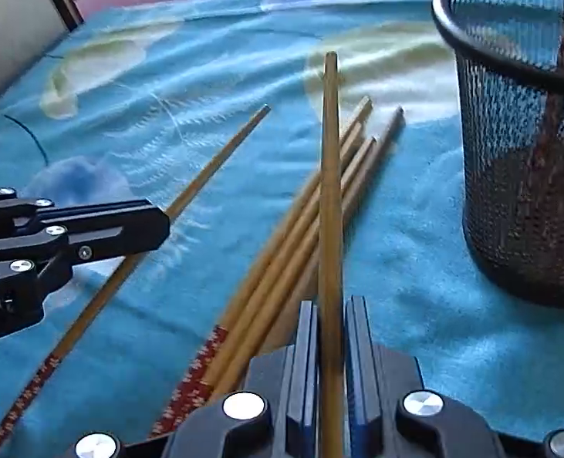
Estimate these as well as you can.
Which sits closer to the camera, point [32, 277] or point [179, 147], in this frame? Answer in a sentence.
For point [32, 277] versus point [179, 147], closer to the camera is point [32, 277].

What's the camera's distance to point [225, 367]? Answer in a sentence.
From the lens, point [225, 367] is about 176 mm away.

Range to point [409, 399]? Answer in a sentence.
The camera sees point [409, 399] at a depth of 82 mm.

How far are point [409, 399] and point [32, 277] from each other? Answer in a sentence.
Between point [409, 399] and point [32, 277], the distance is 110 mm.

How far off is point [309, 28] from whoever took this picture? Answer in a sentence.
Point [309, 28] sits 327 mm from the camera.

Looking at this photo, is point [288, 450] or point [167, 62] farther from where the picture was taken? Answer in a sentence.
Of point [288, 450] and point [167, 62], the more remote from the camera is point [167, 62].

